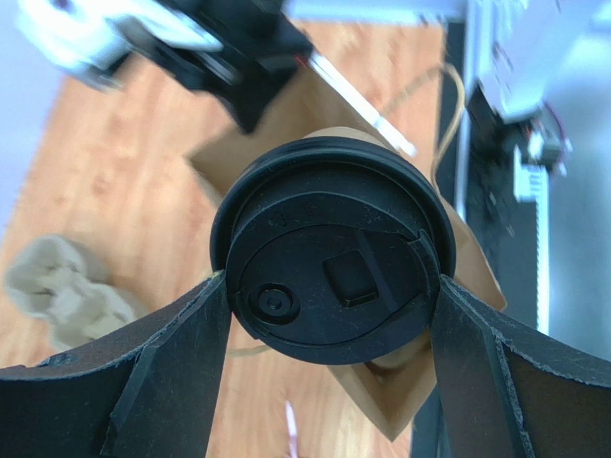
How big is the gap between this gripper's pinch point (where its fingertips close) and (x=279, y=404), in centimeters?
47.9

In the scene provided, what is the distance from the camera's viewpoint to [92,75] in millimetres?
209

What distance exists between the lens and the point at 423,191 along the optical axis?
0.128m

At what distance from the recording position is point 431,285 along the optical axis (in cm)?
12.8

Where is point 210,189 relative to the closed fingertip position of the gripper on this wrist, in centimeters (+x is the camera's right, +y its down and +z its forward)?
(-9.4, -5.6, 22.8)

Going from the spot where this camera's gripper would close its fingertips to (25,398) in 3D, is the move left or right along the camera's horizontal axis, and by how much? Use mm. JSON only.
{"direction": "left", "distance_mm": 43}

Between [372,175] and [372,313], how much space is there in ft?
0.147

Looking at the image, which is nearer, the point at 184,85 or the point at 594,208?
the point at 184,85

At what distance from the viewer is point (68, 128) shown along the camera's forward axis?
0.779 metres

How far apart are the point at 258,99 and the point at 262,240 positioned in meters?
0.215

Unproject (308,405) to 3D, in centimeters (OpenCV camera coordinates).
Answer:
(0.5, 24.2, 56.3)

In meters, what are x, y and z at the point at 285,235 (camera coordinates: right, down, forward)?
(-0.006, 0.002, 0.126)

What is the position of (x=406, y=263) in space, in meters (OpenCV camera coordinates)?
(0.031, 0.011, 0.126)

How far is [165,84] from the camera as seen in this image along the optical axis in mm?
774

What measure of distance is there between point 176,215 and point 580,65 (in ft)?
2.300

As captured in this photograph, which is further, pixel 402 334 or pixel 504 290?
pixel 504 290

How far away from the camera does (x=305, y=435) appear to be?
552mm

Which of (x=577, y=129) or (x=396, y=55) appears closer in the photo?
(x=577, y=129)

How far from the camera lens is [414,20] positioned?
28.55 inches

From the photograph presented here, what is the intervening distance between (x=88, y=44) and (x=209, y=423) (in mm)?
179

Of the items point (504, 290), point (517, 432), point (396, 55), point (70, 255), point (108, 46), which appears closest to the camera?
point (517, 432)

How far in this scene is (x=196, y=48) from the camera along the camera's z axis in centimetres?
23.8

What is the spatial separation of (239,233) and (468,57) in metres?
0.693

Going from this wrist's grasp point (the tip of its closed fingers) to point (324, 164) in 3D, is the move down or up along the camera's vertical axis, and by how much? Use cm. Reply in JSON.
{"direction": "up", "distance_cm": 4.0}

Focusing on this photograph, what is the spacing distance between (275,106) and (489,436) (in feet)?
1.003

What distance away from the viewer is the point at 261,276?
5.24 inches

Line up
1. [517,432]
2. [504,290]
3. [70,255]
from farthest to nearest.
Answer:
[70,255] → [504,290] → [517,432]
